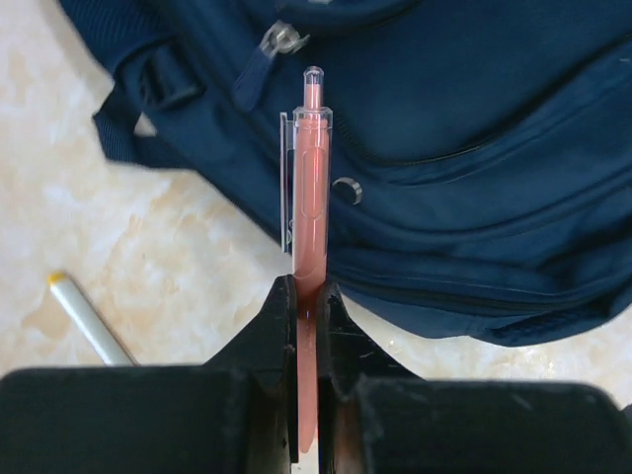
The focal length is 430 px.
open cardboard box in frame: no
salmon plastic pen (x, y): [311, 173]
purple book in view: no
